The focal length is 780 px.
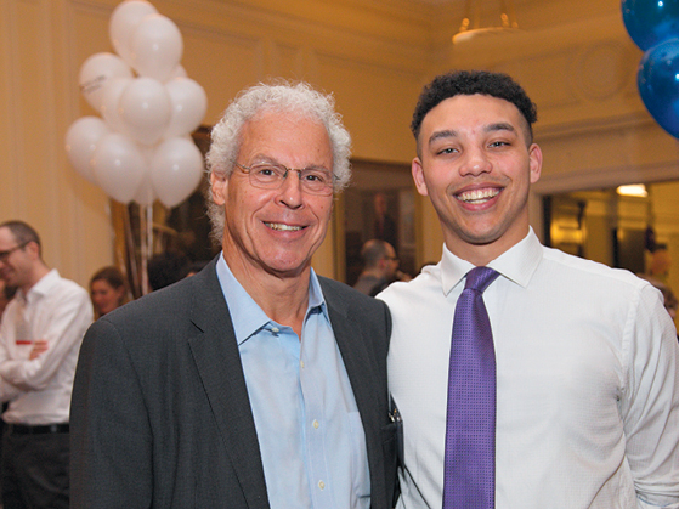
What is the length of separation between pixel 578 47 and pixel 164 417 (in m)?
7.32

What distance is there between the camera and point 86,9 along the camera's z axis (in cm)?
617

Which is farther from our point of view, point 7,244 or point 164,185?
point 164,185

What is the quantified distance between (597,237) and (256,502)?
8822 millimetres

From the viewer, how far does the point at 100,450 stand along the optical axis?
137 centimetres

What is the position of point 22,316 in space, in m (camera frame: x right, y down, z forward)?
(-1.54, 0.30, 3.82)

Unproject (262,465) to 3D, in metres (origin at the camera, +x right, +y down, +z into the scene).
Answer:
(-0.14, 0.40, 1.46)

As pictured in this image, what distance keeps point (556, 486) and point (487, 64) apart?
7.52 metres

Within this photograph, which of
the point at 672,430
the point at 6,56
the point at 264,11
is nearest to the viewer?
the point at 672,430

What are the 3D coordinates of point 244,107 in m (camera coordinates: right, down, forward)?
(-0.20, -0.31, 1.65)

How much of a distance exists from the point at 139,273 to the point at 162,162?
178 centimetres

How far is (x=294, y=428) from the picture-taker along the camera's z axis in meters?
1.53

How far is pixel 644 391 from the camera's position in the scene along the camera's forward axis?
162cm

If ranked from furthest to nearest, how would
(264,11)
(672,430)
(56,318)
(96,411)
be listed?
(264,11)
(56,318)
(672,430)
(96,411)

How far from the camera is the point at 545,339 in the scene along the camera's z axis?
5.30ft

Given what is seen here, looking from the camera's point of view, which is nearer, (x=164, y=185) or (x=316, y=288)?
(x=316, y=288)

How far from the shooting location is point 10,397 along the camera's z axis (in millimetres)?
3798

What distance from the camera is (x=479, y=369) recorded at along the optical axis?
1.58 m

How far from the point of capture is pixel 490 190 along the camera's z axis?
5.52 feet

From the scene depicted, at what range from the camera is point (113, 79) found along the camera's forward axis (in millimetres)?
4741

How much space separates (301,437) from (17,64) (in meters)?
5.09

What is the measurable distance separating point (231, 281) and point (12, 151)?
15.3ft

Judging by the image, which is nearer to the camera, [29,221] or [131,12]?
[131,12]
